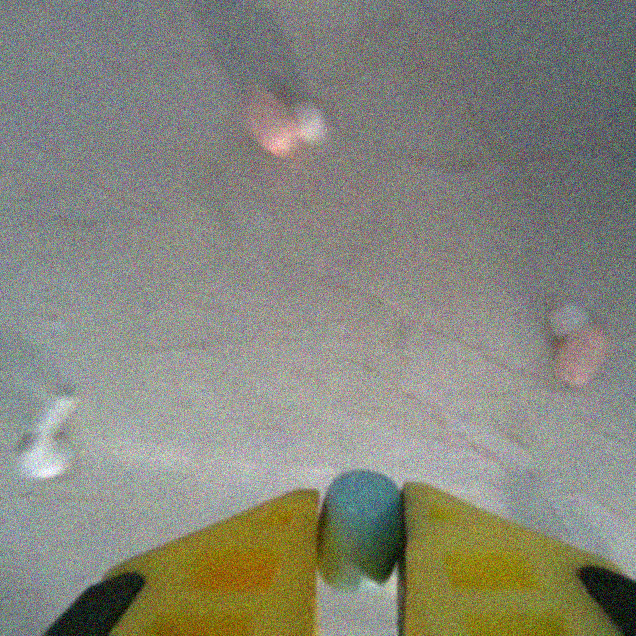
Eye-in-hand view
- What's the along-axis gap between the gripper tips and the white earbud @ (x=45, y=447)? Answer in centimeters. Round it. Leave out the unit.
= 8
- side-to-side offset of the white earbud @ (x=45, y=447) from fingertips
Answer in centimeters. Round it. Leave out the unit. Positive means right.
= -11
